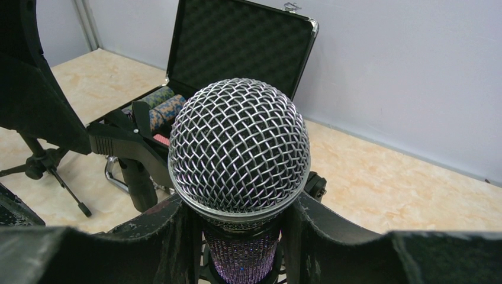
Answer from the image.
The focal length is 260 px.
How wide is the silver grille @ (239, 151), for grasping purposes?
Around 4.9 cm across.
In this picture, how far from the camera is the black stand @ (42, 163)?
39.2 cm or so.
What is the depth value of the silver grille @ (239, 151)?
Roughly 7.9 cm from the viewpoint.
